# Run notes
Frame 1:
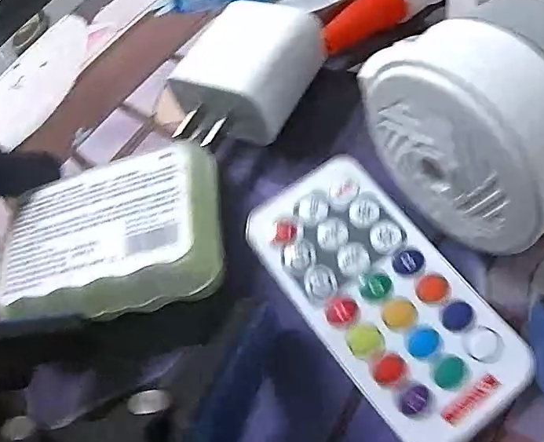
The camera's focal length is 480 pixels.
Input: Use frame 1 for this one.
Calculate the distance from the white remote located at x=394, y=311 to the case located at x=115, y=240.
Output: ~8.0 cm
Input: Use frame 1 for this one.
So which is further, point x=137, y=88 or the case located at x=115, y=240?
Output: Point x=137, y=88
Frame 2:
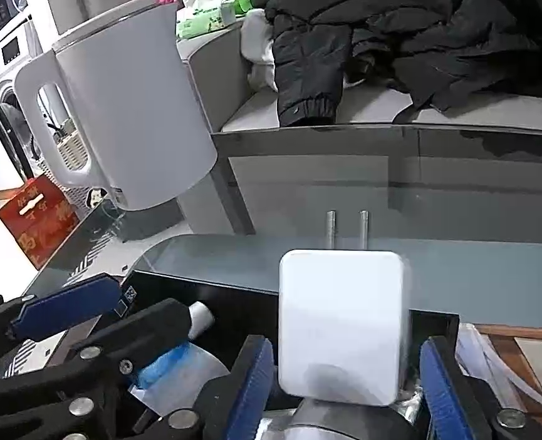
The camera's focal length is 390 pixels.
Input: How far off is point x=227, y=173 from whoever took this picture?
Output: ~46.8 cm
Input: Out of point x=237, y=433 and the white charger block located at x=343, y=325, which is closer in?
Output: Point x=237, y=433
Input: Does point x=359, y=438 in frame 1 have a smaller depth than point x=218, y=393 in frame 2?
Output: No
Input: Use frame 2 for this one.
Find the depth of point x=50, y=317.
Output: ~15.5 cm
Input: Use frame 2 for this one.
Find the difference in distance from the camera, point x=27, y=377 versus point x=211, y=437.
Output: ~2.2 cm
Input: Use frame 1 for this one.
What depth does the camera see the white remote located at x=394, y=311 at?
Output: ~11.6 cm
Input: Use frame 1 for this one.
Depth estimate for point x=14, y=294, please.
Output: ~13.5 cm
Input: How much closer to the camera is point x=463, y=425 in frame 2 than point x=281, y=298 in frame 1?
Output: 7.4 cm
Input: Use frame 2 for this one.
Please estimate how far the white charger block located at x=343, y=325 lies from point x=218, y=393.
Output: ~5.4 cm
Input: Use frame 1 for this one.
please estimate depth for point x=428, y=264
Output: ~12.0 cm
